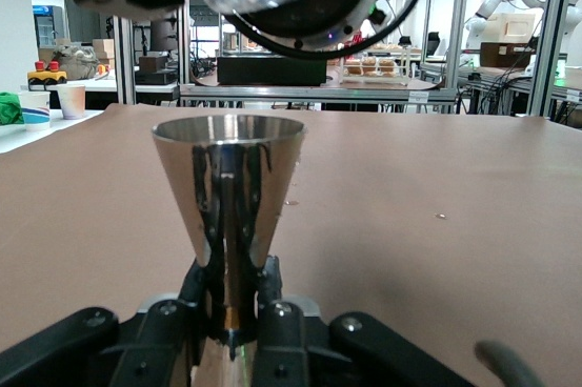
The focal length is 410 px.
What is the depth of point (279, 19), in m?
0.222
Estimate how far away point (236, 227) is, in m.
0.117
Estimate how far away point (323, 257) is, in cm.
38.1
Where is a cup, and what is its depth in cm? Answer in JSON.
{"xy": [34, 102], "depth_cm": 92.5}
